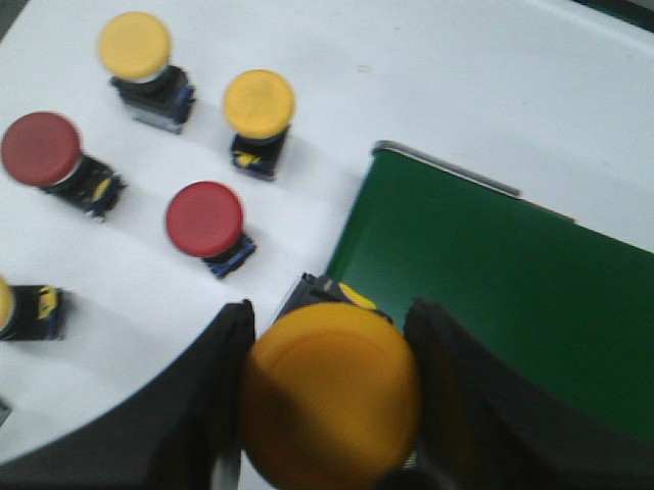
If a cloth is pulled across the picture starting from the right edge, which gets covered first: the red button at (42, 152) or the yellow button at (260, 99)?
The yellow button
Imagine a barrier running down the left edge of the frame. Which would be nearer to it sideways, the red button at (42, 152) or the yellow button at (260, 99)?
The red button
